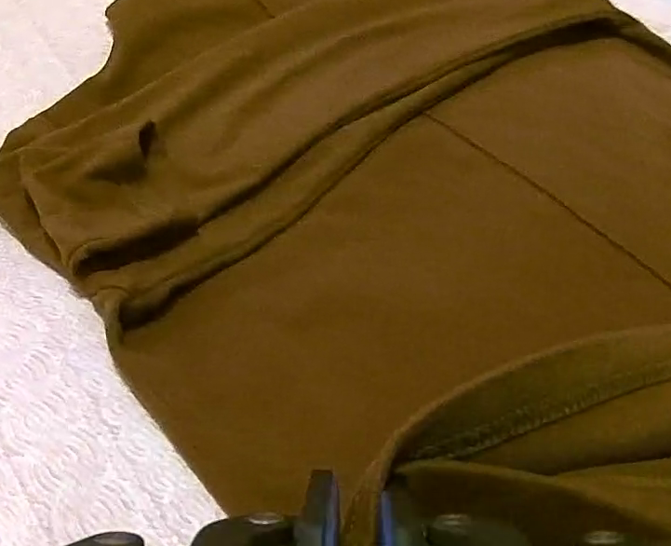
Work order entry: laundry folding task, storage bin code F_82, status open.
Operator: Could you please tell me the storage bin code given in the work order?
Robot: F_82
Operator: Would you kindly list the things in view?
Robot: A brown garment, a white textured surface and the dark fingers of a gripper are in view.
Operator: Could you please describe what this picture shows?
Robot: A dark gripper is at the edge of a partly folded brown garment lying on a white textured surface.
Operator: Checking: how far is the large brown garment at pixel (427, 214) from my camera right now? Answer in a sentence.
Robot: That's 33.0 cm.
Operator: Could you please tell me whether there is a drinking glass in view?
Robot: No, there isn't.
